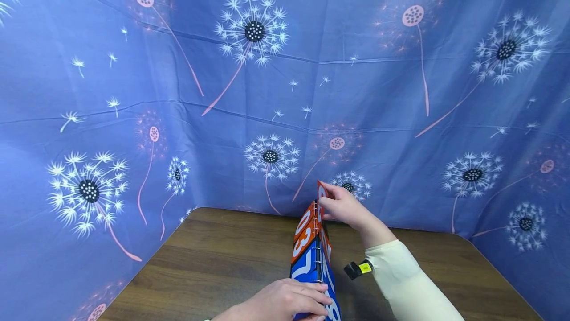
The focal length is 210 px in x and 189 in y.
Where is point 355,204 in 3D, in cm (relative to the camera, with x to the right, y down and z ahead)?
(15.2, 9.8, 41.6)

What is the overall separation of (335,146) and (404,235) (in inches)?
17.86

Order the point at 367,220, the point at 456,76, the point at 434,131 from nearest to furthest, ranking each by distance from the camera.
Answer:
the point at 367,220
the point at 456,76
the point at 434,131

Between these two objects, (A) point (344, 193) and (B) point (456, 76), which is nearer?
(A) point (344, 193)

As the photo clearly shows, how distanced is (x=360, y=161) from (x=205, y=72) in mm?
537

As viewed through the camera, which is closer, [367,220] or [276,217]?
[367,220]

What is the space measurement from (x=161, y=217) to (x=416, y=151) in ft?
2.613

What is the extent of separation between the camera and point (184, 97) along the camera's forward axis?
0.616 metres

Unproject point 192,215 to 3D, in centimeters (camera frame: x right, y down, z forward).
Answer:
(-34.3, 23.8, 81.3)

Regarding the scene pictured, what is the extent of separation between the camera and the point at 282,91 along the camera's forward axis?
22.73 inches

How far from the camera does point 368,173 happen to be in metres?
0.653

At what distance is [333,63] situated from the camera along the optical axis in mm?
524

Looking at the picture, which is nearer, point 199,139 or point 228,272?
point 228,272

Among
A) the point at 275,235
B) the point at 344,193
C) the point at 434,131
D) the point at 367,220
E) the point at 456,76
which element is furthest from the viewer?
the point at 275,235

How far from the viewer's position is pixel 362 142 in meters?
0.605

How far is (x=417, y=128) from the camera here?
1.906ft

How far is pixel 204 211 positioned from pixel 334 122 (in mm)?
628

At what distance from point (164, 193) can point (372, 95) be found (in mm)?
660

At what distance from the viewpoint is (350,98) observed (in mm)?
557

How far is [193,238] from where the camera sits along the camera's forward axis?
2.240 ft

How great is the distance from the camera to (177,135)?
656 mm

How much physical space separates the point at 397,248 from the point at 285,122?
43.3 cm

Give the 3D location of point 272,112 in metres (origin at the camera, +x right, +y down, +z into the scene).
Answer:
(-0.020, -0.156, 0.603)
